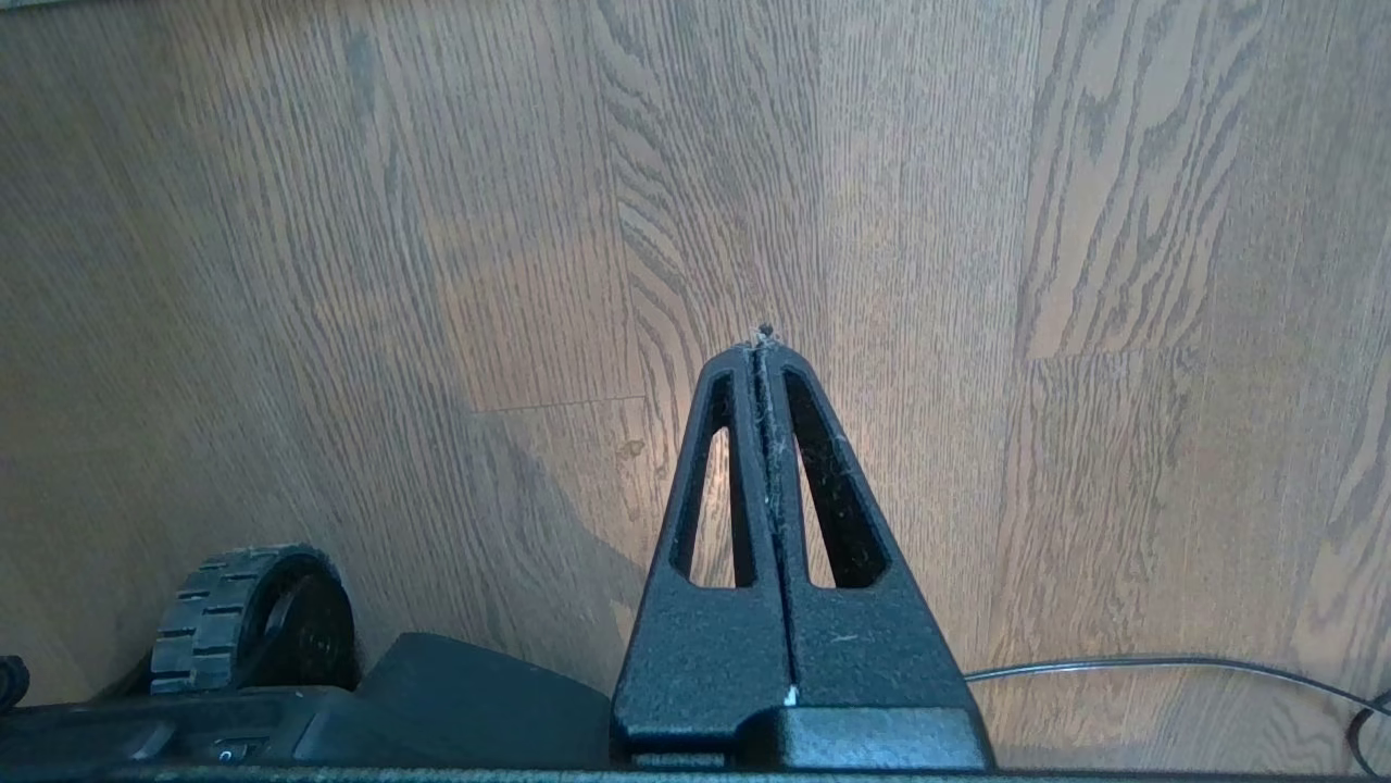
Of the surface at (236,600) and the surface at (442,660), the surface at (442,660) is lower.
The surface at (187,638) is 11 centimetres above the floor.
